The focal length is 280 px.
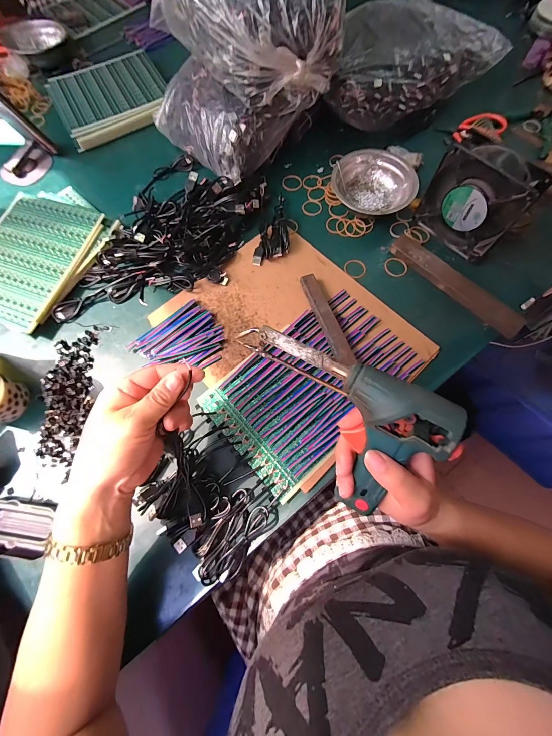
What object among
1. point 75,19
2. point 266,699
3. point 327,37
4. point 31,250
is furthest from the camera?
point 75,19

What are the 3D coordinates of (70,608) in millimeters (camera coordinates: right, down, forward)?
(-162, 189, 222)

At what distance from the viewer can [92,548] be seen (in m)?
0.225

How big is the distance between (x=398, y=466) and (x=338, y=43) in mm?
509

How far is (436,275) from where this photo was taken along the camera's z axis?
0.406 metres

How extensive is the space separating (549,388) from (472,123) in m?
0.737

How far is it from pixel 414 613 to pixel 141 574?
28.0 cm

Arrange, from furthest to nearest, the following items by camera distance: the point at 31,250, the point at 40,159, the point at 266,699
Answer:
the point at 40,159 → the point at 31,250 → the point at 266,699

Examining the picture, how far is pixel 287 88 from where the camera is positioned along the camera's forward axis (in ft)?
1.223

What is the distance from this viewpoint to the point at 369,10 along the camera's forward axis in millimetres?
476

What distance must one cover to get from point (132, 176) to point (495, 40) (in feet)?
2.096

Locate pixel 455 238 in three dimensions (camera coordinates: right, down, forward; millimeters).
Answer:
(272, -197, 429)

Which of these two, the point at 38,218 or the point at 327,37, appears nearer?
the point at 327,37

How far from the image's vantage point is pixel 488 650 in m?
0.169

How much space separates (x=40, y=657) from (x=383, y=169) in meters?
0.696

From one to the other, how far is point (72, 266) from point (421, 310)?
1.687ft

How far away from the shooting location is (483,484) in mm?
1251

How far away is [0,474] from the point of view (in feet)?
1.149

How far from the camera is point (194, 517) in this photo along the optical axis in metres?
0.305

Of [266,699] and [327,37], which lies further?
[327,37]

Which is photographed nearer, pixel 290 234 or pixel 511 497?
pixel 290 234

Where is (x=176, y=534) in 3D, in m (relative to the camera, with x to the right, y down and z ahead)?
(-0.112, 0.189, 0.321)

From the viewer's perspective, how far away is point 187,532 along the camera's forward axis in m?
0.320
